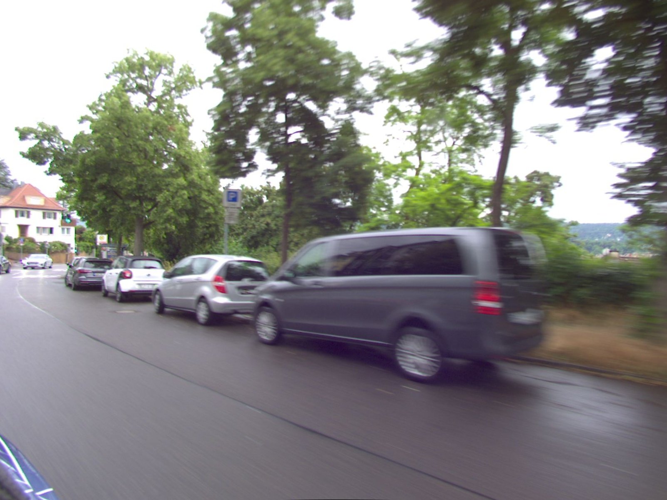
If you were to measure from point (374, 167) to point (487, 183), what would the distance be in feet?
20.2

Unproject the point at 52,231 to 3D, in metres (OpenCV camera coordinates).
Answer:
(-52.50, -3.28, 78.73)

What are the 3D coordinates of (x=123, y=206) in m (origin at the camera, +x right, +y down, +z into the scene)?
(-10.90, -2.21, 21.82)

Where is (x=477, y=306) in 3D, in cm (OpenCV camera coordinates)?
(158, 60, 451)

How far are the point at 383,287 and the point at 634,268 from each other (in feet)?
24.8

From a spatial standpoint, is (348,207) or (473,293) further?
(348,207)

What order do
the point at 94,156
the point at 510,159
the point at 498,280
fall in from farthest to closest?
the point at 94,156 → the point at 510,159 → the point at 498,280

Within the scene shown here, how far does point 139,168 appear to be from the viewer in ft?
69.0

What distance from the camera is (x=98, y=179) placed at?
69.0 feet

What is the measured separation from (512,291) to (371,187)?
6.48m

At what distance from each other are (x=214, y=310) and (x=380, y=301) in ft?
15.9

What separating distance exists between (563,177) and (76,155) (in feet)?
78.5

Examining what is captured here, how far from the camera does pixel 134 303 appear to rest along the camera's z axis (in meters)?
13.7

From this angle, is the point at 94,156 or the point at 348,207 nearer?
the point at 348,207

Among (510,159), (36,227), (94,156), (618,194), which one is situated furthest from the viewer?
(36,227)

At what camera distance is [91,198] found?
77.0 feet

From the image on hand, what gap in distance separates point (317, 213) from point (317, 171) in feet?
4.00

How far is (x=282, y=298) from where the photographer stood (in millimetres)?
7049

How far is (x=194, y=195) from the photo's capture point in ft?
73.2

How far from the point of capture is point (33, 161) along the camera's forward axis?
20895 mm

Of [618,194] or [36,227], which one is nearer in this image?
[618,194]

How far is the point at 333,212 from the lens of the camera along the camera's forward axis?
10.7 meters

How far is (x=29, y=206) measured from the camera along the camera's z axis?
248ft
